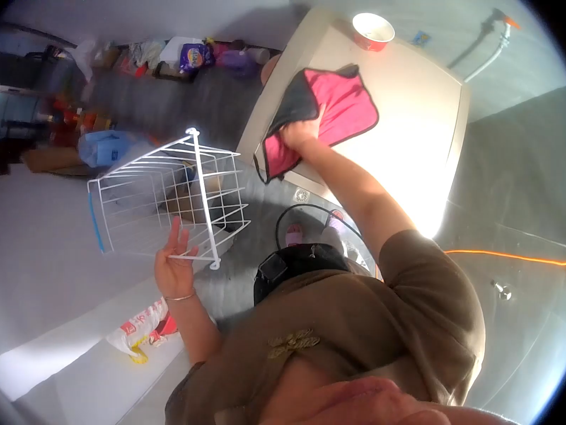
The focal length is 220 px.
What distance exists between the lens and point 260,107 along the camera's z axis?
1.764 feet

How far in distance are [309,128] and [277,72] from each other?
0.678 feet

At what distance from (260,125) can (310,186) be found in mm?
208

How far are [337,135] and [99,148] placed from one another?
1.264 meters

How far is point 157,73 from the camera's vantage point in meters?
1.428

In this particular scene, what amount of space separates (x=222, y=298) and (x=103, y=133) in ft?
4.981

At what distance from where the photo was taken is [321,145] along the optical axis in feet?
1.481

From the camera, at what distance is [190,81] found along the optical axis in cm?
140.6

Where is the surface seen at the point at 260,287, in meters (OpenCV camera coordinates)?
(-0.050, 0.166, 0.461)

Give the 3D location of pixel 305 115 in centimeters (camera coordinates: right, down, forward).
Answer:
(5.7, -23.9, 50.0)

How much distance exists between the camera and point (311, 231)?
4.625 ft

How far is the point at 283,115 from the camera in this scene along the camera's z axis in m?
0.518

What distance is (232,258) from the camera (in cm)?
150.4

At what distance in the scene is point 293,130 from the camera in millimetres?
493

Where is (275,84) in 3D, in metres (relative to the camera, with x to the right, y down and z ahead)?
(-0.014, -0.352, 0.526)

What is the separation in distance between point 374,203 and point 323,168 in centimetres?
13.4

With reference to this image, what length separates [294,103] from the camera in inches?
20.03
